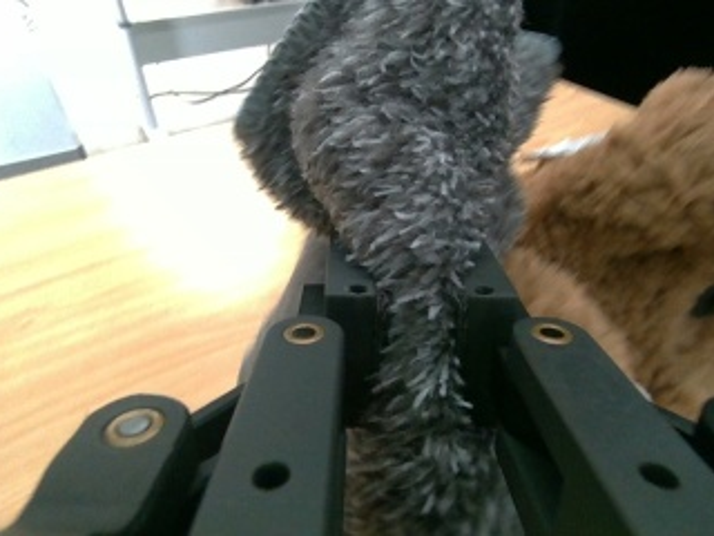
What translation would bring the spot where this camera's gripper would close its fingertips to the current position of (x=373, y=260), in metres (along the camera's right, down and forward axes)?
(-0.005, 0.003, -0.017)

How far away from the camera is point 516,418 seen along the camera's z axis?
7.6cm

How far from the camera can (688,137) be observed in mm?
164

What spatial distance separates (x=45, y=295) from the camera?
0.320m

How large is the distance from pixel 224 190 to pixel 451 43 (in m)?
0.351

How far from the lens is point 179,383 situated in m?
0.269

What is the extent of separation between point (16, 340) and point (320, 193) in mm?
281

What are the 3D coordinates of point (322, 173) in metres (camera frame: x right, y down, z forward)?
(-0.007, -0.019, 0.096)

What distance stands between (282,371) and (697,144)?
16.8cm

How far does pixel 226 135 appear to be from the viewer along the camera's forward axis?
497mm

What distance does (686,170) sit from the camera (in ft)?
0.539

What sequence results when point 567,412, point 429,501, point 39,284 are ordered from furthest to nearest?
point 39,284 > point 429,501 > point 567,412

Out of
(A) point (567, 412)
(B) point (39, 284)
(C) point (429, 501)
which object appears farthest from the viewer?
(B) point (39, 284)

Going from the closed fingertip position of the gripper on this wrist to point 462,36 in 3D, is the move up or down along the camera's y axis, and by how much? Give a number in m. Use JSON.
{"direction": "up", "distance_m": 0.040}

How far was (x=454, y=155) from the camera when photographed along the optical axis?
94mm

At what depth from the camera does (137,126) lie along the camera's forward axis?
181.2cm

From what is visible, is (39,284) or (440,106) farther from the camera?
(39,284)

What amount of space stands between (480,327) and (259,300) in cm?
25.0

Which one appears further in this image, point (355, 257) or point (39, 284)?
point (39, 284)

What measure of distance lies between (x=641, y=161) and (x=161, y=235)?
0.319 metres

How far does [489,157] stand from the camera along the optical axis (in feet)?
0.317

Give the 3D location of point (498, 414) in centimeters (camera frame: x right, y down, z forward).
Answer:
(2.4, 2.5, 8.2)

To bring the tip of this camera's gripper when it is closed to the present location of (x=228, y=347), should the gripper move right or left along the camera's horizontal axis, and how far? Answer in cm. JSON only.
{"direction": "left", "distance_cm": 8.3}

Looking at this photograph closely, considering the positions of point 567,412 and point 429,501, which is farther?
point 429,501

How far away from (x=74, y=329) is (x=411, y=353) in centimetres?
28.0

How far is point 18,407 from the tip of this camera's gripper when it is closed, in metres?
0.251

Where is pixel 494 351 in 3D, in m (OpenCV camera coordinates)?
(0.024, 0.015, 0.083)
